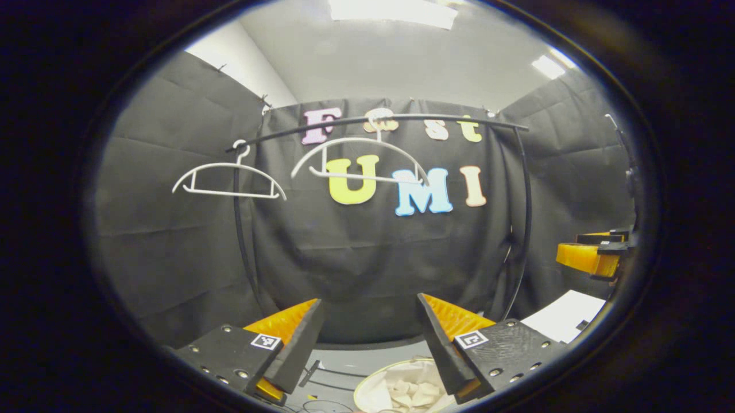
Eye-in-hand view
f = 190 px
Depth estimate for the rail near (421, 117), please. Answer in cm.
Answer: 41.3
Need depth of pixel (302, 219) from the camera. Answer in cm.
Answer: 102.2
What distance separates pixel (325, 119) from the camera? Answer in cm.
Answer: 116.4
I'm checking: pixel (405, 239) further than 200 cm from the camera? (yes/no)
Answer: no
Between pixel (405, 239) and the rail near (421, 117), what's the distance? Answer in cm.
Answer: 77.4
the depth at pixel (468, 160)? Answer in cm.
Answer: 105.8
From pixel (391, 218), how far is pixel (325, 119)? Answer in cm.
Answer: 92.3
For the log: distance between pixel (302, 219) and pixel (469, 209)? Answer in cm.
Answer: 102.7
